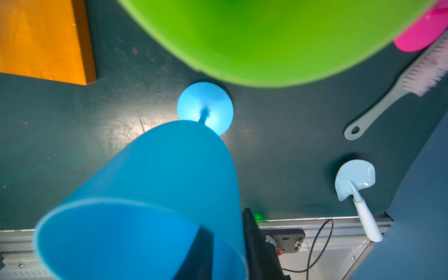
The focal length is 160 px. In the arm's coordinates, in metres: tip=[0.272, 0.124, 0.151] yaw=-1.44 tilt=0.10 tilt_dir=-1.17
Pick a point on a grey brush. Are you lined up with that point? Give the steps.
Grey brush: at (398, 95)
Where the gripper would land: (216, 125)
Gap right in the image ≈ 0.265 m
Gap up in the image ≈ 0.035 m
Image right, in the arm's axes = (cos(yaw), sin(yaw)) = (cos(-1.44), sin(-1.44)) = (0.130, -0.991)
Image up, in the arm's axes = (-sin(yaw), cos(yaw)) = (0.991, 0.130)
Move = gap right · image right + gap up · image up = 0.265 · (0.130, -0.991) + 0.035 · (0.991, 0.130) = (0.069, -0.258) m
New position = tip + move = (0.272, 0.124) + (0.069, -0.258) = (0.341, -0.134) m
Distance to move = √(0.069² + (-0.258)²) = 0.267 m
Lined up (within 0.02 m)? 0.267 ≥ 0.02, so no
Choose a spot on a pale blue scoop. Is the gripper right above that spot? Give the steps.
Pale blue scoop: at (356, 179)
Where the gripper would land: (216, 125)
Gap right in the image ≈ 0.257 m
Gap up in the image ≈ -0.110 m
Image right, in the arm's axes = (cos(yaw), sin(yaw)) = (cos(-1.44), sin(-1.44)) = (0.130, -0.991)
Image up, in the arm's axes = (-sin(yaw), cos(yaw)) = (0.991, 0.130)
Move = gap right · image right + gap up · image up = 0.257 · (0.130, -0.991) + (-0.110) · (0.991, 0.130) = (-0.076, -0.269) m
New position = tip + move = (0.272, 0.124) + (-0.076, -0.269) = (0.196, -0.145) m
Distance to move = √((-0.076)² + (-0.269)²) = 0.280 m
Lined up (within 0.02 m)? 0.280 ≥ 0.02, so no
